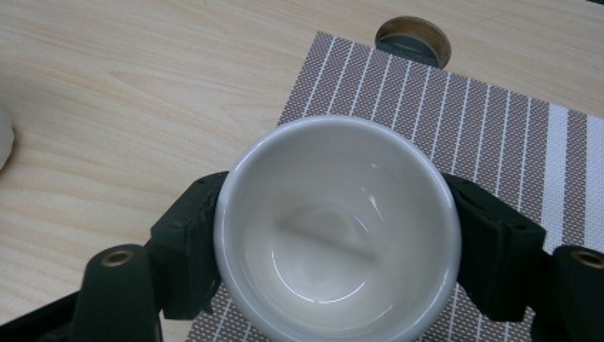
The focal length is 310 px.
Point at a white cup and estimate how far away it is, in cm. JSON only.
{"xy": [335, 228], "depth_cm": 10.1}
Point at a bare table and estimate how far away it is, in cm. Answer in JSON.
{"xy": [143, 91], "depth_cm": 18.3}
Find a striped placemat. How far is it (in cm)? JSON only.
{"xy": [499, 128], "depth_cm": 18.2}
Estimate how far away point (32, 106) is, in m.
0.177
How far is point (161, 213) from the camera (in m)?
0.158
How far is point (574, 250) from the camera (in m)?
0.064
